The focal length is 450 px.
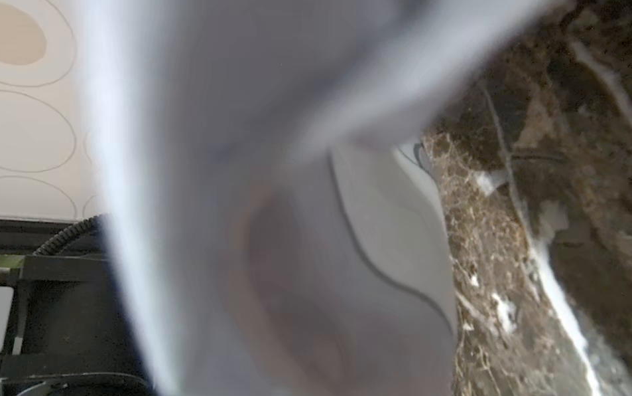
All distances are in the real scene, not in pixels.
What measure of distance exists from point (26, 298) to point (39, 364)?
3.6cm

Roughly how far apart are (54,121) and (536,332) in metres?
0.547

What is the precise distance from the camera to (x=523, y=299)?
0.409 feet

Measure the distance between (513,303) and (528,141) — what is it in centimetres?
4.7

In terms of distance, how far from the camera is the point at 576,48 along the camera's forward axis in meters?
0.116

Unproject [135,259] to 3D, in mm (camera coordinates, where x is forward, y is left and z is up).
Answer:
(67, 24, -8)

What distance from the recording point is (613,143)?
0.337 feet

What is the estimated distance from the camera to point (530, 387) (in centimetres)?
11.9

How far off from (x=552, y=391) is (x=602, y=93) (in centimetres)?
7.7

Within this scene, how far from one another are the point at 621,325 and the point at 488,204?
0.056 metres

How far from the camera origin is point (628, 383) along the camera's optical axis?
0.093m

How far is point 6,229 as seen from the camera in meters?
0.605

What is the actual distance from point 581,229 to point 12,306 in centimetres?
27.8

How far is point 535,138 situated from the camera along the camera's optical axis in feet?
0.414

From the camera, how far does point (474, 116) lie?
0.500 feet

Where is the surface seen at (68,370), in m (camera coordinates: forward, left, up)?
(0.254, 0.124, -0.084)

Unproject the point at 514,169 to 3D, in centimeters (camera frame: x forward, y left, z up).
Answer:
(13.3, -6.3, 0.8)

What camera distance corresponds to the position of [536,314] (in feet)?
0.394
